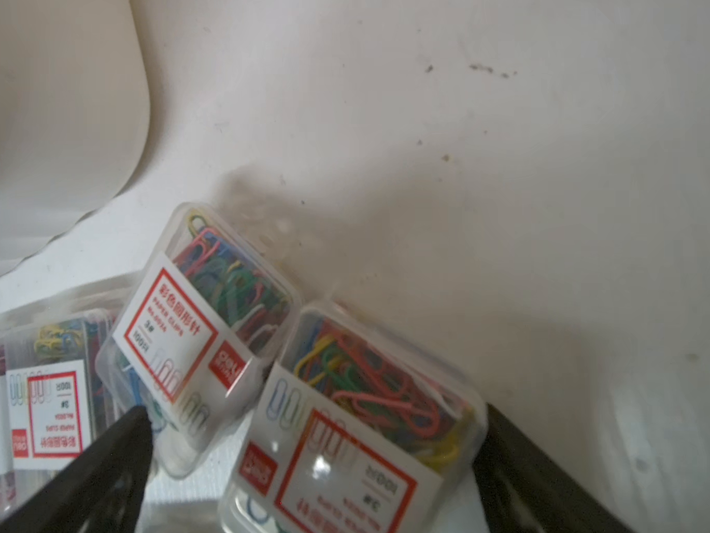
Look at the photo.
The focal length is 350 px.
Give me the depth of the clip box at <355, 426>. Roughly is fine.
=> ~8 centimeters
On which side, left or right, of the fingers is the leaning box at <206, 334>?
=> left
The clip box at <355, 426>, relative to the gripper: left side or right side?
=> right
